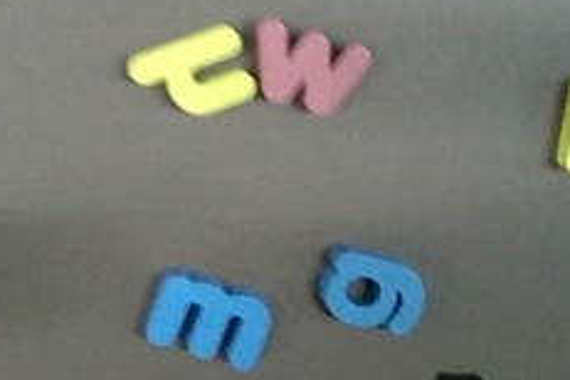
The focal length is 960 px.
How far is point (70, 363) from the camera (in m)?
0.304
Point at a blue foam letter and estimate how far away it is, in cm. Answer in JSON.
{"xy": [393, 304], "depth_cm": 30.9}
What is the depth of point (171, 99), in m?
0.296
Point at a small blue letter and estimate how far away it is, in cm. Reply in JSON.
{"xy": [201, 312], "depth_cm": 30.1}
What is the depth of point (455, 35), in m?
0.305
